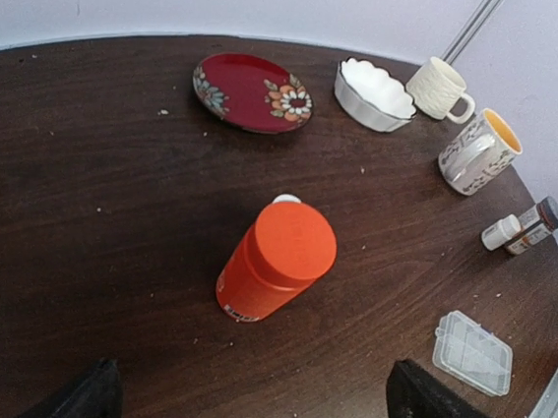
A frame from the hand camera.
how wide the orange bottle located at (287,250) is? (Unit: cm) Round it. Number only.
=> 5
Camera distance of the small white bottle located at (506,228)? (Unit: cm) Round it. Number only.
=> 38
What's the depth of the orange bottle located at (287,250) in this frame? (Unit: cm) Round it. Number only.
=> 18
